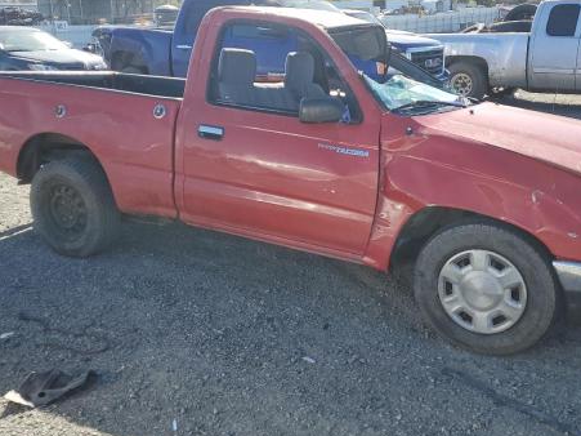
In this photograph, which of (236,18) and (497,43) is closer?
(236,18)

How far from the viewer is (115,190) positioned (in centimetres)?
469

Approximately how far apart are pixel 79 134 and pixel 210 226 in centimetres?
122

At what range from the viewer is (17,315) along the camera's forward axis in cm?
418

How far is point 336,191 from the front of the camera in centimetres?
380

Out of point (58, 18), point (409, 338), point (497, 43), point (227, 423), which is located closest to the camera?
point (227, 423)

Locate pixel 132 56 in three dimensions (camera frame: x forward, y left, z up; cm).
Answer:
(1058, 259, 265)

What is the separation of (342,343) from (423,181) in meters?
1.05

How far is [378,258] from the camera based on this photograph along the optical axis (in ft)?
12.5

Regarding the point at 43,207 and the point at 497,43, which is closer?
the point at 43,207

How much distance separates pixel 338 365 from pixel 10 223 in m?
3.81

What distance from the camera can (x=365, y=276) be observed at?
4.64 m

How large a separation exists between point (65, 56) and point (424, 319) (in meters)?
10.7

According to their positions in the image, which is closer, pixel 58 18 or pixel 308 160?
pixel 308 160

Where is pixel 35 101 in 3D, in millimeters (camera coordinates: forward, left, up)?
(4860, 1906, 873)

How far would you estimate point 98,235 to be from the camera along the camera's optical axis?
4889 mm

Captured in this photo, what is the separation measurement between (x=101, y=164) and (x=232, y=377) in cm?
210

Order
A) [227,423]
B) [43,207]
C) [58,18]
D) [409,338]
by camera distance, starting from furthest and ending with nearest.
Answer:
[58,18], [43,207], [409,338], [227,423]

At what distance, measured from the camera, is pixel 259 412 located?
315 centimetres

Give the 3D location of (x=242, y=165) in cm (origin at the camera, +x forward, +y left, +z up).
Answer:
(407, 30, 33)

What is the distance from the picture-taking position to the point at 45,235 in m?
5.11

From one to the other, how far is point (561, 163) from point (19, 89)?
153 inches

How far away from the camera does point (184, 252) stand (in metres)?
5.21
